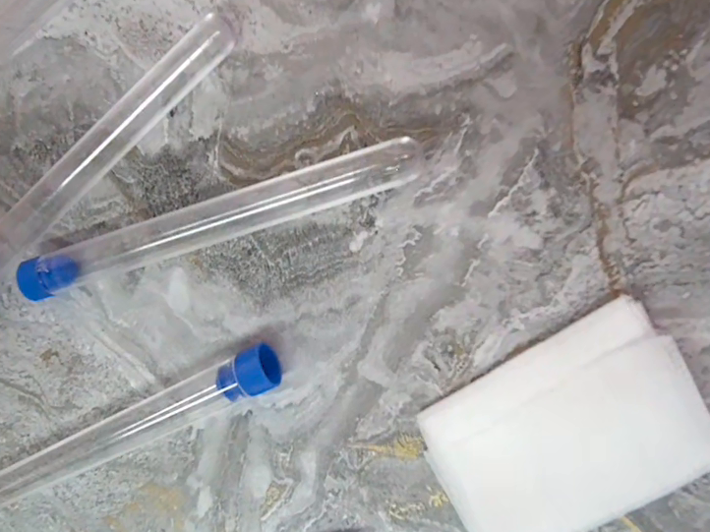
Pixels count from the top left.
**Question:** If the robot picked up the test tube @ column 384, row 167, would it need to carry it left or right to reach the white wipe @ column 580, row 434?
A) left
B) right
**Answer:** B)

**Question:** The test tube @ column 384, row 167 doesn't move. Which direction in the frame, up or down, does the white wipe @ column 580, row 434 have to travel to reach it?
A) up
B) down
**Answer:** A)

